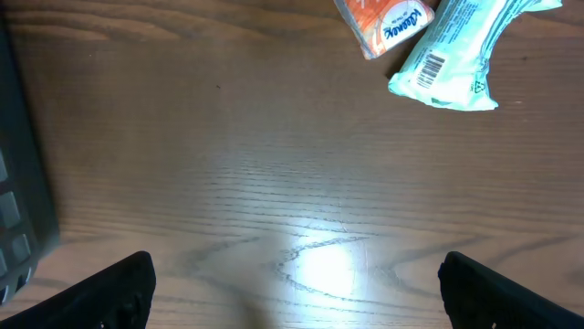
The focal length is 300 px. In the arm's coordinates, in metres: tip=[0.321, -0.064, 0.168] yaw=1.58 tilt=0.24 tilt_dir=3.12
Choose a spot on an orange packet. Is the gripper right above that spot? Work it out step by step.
Orange packet: at (384, 21)
Spot straight below the gripper: (292, 159)
Offset right in the picture ≈ 0.065 m
Offset up in the picture ≈ 0.108 m
Picture right, in the arm's axes = (cos(yaw), sin(yaw)) = (cos(1.58), sin(1.58)) = (-0.009, 1.000)
Picture up, in the arm's axes = (-sin(yaw), cos(yaw)) = (-1.000, -0.009)
Move = offset right × picture right + offset up × picture up = 0.065 × (-0.009, 1.000) + 0.108 × (-1.000, -0.009) = (-0.109, 0.064) m
Goal = tip + move = (0.321, -0.064) + (-0.109, 0.064) = (0.212, 0.000) m
Distance to move = √((-0.109)² + 0.064²) = 0.126 m
Lined up (within 0.02 m)? 0.126 ≥ 0.02, so no
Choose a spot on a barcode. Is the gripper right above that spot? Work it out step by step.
Barcode: at (432, 60)
Spot straight below the gripper: (292, 159)
Offset right in the picture ≈ 0.103 m
Offset up in the picture ≈ 0.082 m
Picture right, in the arm's axes = (cos(yaw), sin(yaw)) = (cos(1.58), sin(1.58)) = (-0.009, 1.000)
Picture up, in the arm's axes = (-sin(yaw), cos(yaw)) = (-1.000, -0.009)
Move = offset right × picture right + offset up × picture up = 0.103 × (-0.009, 1.000) + 0.082 × (-1.000, -0.009) = (-0.083, 0.102) m
Goal = tip + move = (0.321, -0.064) + (-0.083, 0.102) = (0.238, 0.038) m
Distance to move = √((-0.083)² + 0.102²) = 0.132 m
Lined up (within 0.02 m)? 0.132 ≥ 0.02, so no
